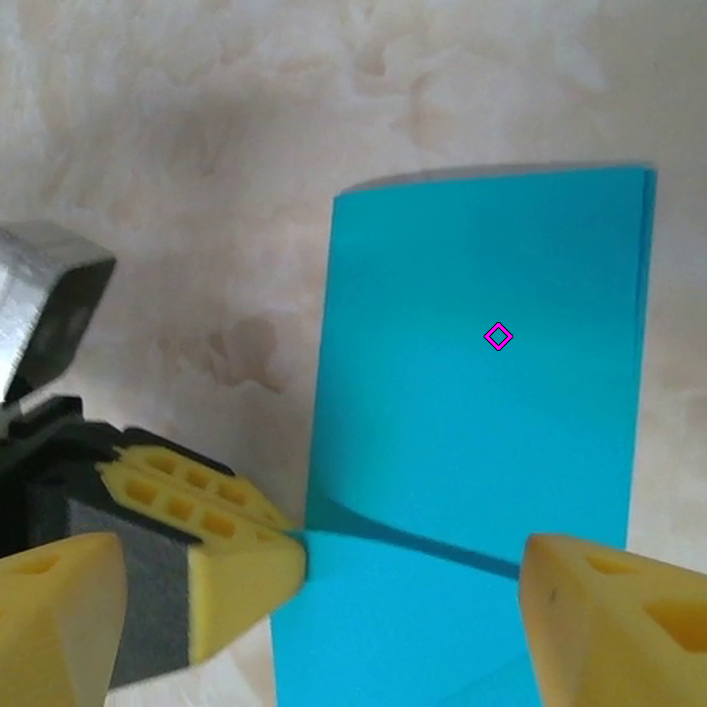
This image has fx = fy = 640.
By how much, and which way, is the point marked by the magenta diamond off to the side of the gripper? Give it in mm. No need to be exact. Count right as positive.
46

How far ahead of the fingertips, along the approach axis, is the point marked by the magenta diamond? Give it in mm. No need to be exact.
80

